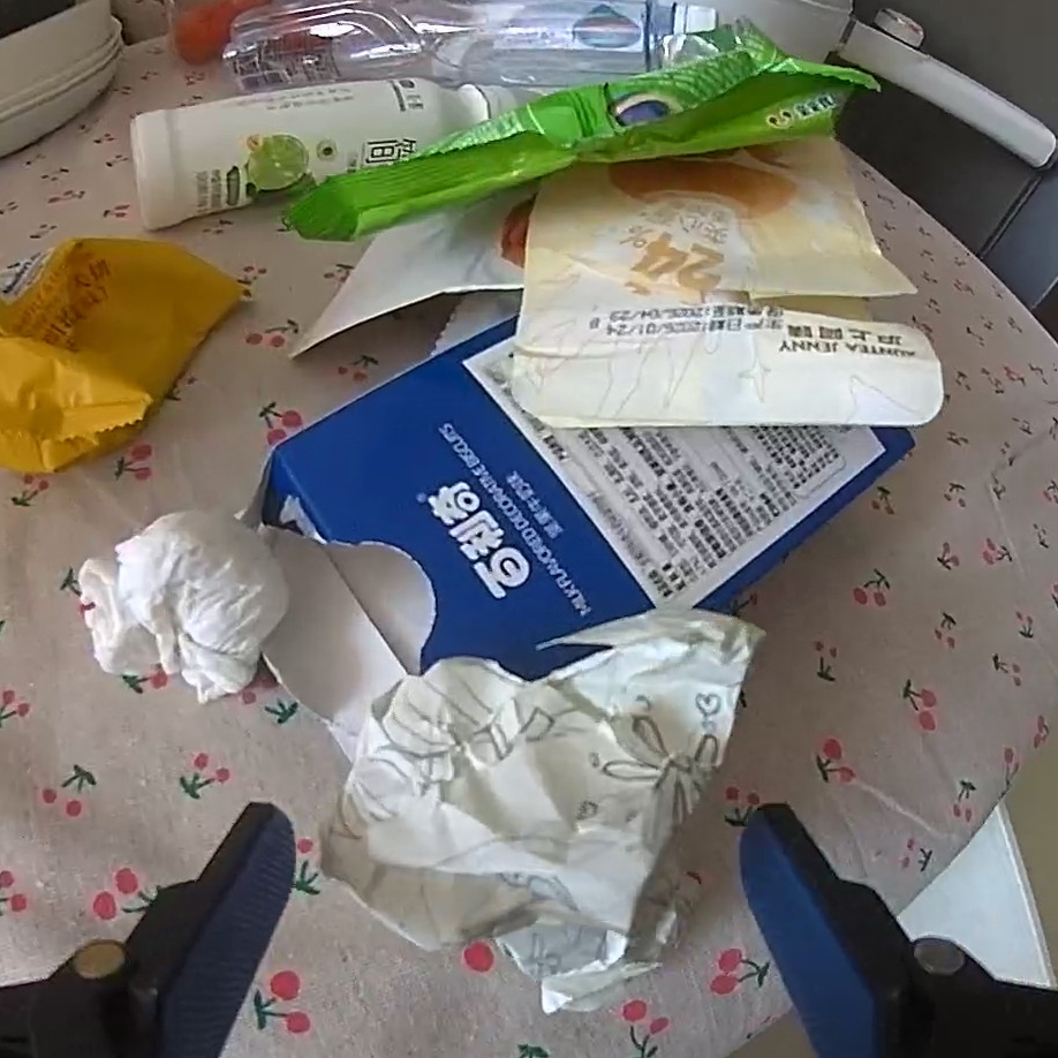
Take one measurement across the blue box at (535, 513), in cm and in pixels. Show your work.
Real size ≈ 11.3 cm
Opposite edges: (282, 444), (762, 575)
Size in pixels = √((762 − 282)² + (575 − 444)²) = 498 px
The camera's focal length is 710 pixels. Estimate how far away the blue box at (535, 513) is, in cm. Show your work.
Distance from the camera = focal length × real size ÷ size in pixels = 710 × 11.3 ÷ 498 = 16.1 cm
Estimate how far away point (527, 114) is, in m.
0.133
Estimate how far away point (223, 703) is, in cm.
15.4
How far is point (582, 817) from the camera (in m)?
0.097
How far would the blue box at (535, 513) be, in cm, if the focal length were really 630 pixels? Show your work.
Distance from the camera = focal length × real size ÷ size in pixels = 630 × 11.3 ÷ 498 = 14.3 cm
